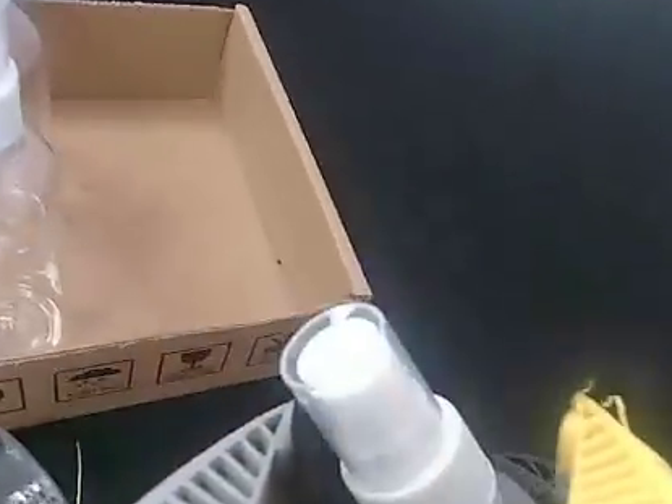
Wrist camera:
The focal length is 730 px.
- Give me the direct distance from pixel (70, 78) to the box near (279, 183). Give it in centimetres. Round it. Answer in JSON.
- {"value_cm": 10}
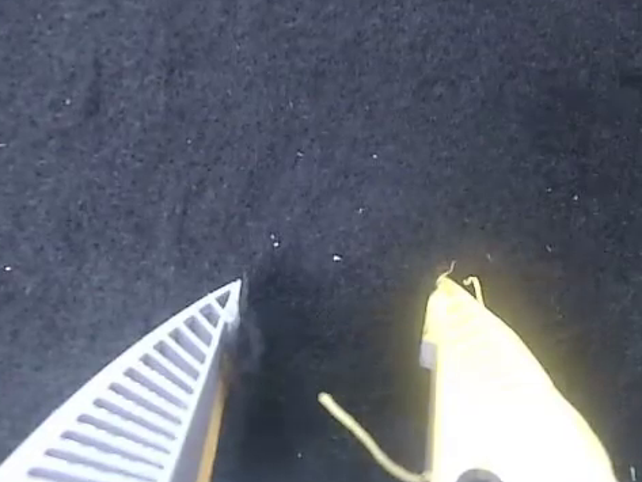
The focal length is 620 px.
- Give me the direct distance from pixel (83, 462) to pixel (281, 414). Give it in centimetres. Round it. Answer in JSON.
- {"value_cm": 5}
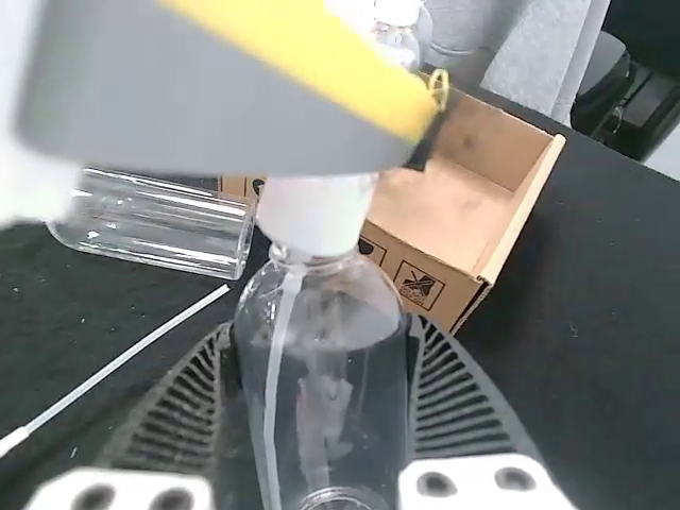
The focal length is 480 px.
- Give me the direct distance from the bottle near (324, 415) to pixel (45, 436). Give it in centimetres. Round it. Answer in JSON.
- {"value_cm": 13}
